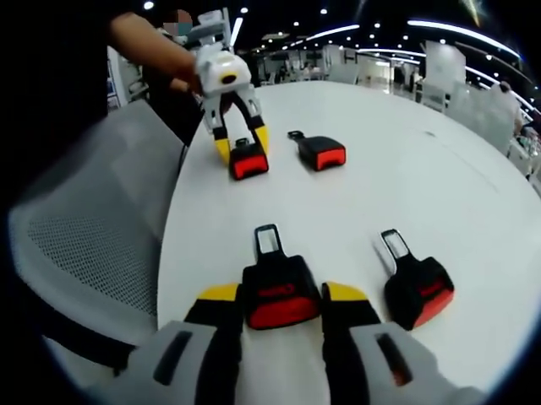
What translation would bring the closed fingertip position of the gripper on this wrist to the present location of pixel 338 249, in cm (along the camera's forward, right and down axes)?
(2.1, 5.0, -2.5)

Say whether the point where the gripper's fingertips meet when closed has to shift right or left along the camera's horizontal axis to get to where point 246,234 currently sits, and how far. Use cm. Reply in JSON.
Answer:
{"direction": "left", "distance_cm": 3.4}

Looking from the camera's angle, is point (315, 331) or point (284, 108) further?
point (284, 108)

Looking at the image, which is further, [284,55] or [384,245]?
[284,55]

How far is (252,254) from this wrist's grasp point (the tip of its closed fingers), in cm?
4.3

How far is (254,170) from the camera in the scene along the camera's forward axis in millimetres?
239

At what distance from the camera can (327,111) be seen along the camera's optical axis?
465mm

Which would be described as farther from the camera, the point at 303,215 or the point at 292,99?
the point at 292,99

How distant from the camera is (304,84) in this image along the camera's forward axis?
3.804ft

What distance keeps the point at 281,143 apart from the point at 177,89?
106.6 cm

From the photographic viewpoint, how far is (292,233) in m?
0.17

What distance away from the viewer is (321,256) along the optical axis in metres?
0.14

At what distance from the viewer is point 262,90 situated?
1.08 meters

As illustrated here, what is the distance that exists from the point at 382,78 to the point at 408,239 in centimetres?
654.0

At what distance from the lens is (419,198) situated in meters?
0.17

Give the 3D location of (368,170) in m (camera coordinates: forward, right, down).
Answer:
(0.225, 0.130, -0.051)

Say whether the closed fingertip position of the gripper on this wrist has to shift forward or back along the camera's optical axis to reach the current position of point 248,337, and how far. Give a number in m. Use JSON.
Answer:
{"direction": "back", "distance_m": 0.025}

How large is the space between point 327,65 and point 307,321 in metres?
6.61

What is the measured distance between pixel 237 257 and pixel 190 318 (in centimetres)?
8.8

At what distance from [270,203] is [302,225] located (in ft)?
0.15

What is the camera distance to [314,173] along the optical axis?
23.3cm

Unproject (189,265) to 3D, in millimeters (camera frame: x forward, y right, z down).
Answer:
(151, -84, 57)

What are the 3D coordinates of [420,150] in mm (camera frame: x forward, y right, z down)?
(262, 292, -114)

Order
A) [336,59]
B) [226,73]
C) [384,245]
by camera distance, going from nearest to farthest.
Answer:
[384,245] < [226,73] < [336,59]

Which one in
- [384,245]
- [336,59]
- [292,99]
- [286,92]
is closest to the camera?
[384,245]

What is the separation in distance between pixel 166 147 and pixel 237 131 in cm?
18.1

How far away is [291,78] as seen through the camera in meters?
4.22
